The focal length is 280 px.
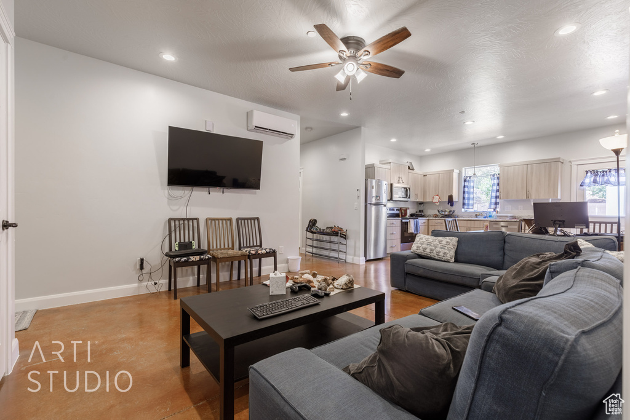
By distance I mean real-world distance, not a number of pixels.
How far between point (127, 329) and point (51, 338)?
0.53 metres

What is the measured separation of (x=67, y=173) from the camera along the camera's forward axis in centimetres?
309

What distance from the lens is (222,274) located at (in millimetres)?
4133

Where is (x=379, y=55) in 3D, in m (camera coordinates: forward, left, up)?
(3.06, -0.70, 1.67)

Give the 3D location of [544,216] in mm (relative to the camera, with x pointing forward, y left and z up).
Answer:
(3908, -3174, -85)

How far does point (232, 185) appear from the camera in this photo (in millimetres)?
4168

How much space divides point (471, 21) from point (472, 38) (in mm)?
292

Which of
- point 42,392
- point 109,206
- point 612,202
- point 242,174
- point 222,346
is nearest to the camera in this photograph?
point 222,346

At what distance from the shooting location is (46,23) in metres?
2.59

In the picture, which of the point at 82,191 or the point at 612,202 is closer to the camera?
the point at 82,191

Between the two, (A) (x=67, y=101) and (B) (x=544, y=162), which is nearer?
(A) (x=67, y=101)

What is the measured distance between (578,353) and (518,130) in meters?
6.58

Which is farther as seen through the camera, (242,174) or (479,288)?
(242,174)

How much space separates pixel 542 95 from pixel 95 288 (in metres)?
6.30

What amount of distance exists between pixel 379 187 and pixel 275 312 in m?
4.87

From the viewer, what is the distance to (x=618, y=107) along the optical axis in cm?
439

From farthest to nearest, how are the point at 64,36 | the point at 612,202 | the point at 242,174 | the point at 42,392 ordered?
the point at 612,202, the point at 242,174, the point at 64,36, the point at 42,392

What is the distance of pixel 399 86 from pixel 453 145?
13.6ft

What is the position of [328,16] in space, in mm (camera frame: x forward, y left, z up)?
(2453, -120, 1685)

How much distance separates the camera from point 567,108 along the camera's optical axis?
14.6ft

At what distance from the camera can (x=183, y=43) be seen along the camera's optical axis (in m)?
2.87

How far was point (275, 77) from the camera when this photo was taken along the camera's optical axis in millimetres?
3576

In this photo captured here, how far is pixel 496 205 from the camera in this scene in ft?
22.7
